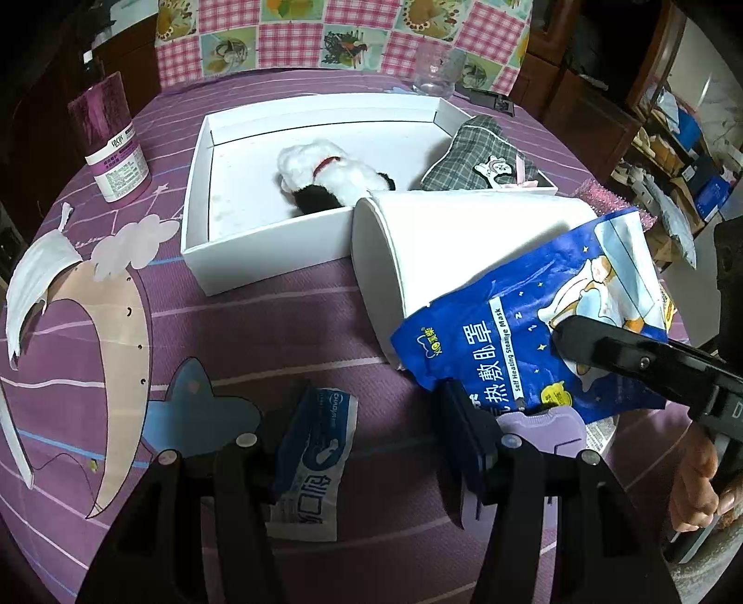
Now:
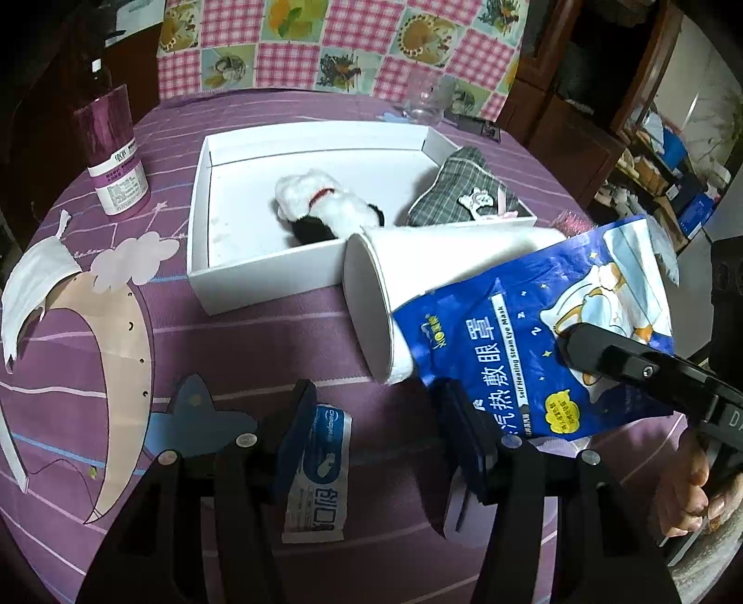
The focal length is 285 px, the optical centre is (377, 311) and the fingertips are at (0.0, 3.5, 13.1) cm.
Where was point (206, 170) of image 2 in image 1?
[207, 149]
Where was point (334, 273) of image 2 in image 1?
[341, 244]
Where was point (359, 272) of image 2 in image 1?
[368, 242]
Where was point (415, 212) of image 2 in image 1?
[429, 180]
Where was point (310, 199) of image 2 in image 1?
[315, 167]
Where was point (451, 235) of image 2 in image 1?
[468, 200]
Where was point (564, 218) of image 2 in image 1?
[587, 187]
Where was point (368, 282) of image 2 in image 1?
[377, 250]
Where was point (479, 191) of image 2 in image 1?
[496, 159]
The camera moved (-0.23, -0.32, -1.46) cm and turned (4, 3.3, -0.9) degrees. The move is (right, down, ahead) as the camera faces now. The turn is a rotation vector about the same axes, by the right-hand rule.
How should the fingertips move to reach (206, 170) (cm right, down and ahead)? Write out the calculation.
Same point in image 1: (207, 149)
Lens distortion: too large to triangulate
Depth ≈ 20.3 cm
Right of the camera ≈ -15.7 cm
Down from the camera ≈ -13.0 cm
From the fingertips = (right, down, depth) − fingertips = (-15.7, -13.0, 20.3) − (0.0, 3.5, 13.1) = (-15.7, -16.5, 7.2) cm
Between the fingers? no
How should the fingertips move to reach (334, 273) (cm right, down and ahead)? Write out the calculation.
Same point in image 1: (341, 244)
Lens distortion: small
Corrected for the turn = (341, 244) rotated by (-4, -3.3, 0.9) degrees = (326, 264)
Disparity in y = 264 − 273 = -9 px, too small to triangulate
Depth ≈ 16.9 cm
Right of the camera = (x − centre x) × depth ÷ focal length = (334 − 377) × 16.9 ÷ 285 = -2.5 cm
Down from the camera = (y − centre y) × depth ÷ focal length = (273 − 311) × 16.9 ÷ 285 = -2.3 cm
From the fingertips = (right, down, depth) − fingertips = (-2.5, -2.3, 16.9) − (0.0, 3.5, 13.1) = (-2.5, -5.8, 3.8) cm
Between the fingers? no
